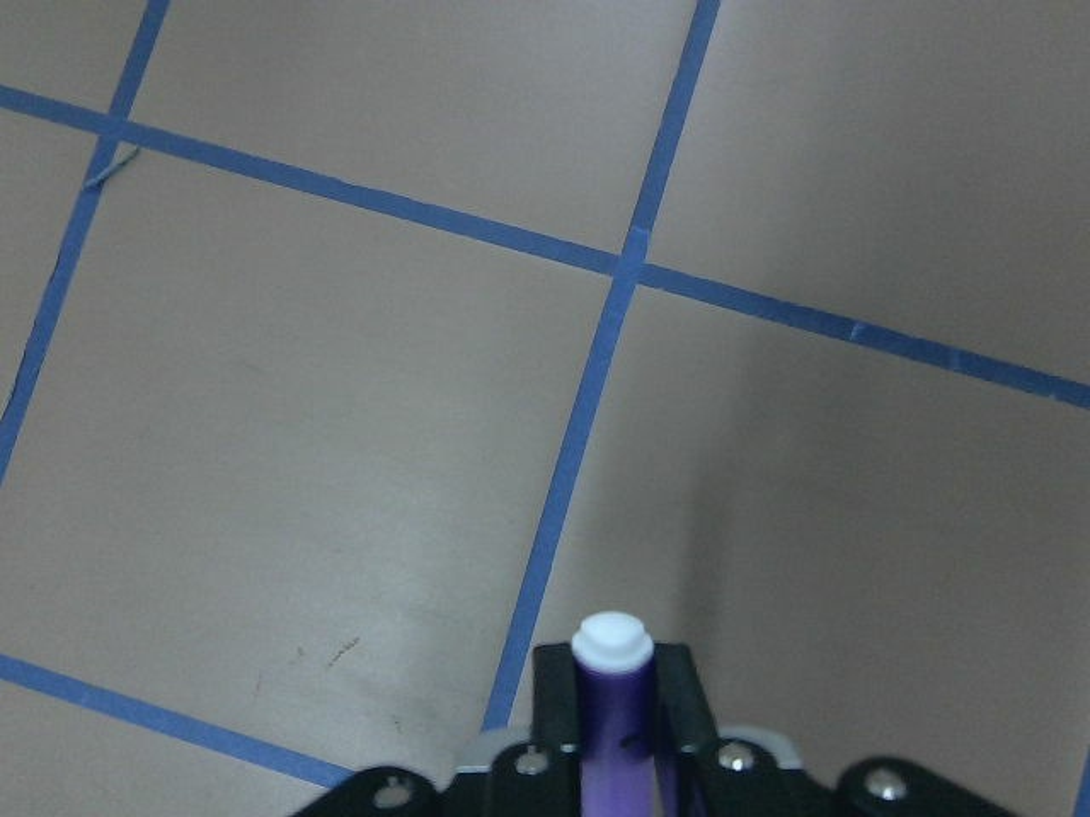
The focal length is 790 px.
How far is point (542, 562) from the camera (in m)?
0.333
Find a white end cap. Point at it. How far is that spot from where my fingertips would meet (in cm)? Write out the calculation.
Where the fingertips would meet: at (610, 694), depth: about 16.0 cm
White end cap: at (610, 642), depth: about 14.6 cm
Ahead = object depth - fingertip depth = 14.6 - 16.0 = -1.4 cm
Right of the fingertips: about -0.1 cm
Down from the fingertips: about -1.5 cm
Distance = sqrt(ahead^2 + right^2 + down^2) = sqrt((-1.4)^2 + (-0.1)^2 + (-1.5)^2) = 2.1 cm
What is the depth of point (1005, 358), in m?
0.331
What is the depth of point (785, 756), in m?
0.115
